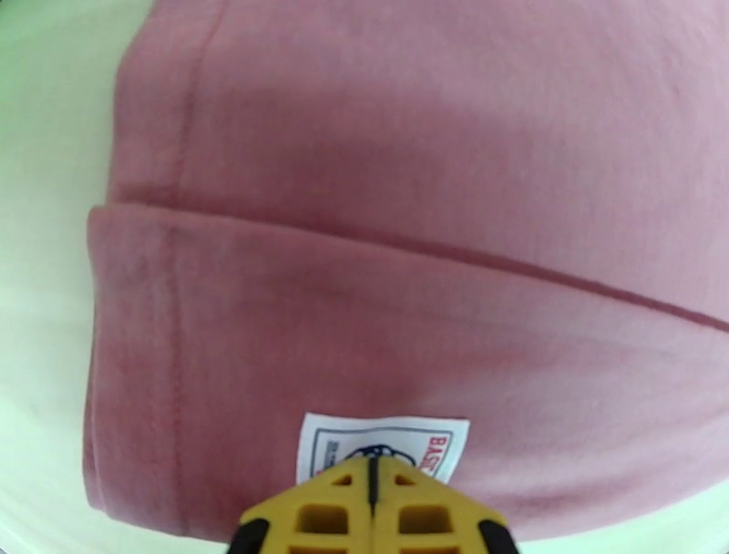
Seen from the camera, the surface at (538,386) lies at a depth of 92 millimeters.
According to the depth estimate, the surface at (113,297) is 75 millimeters from the camera.
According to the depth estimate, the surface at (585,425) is 98 millimeters from the camera.
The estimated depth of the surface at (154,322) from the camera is 78 millimeters.
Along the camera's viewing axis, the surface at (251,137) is 73 millimeters out.
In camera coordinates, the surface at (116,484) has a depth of 80 millimeters.
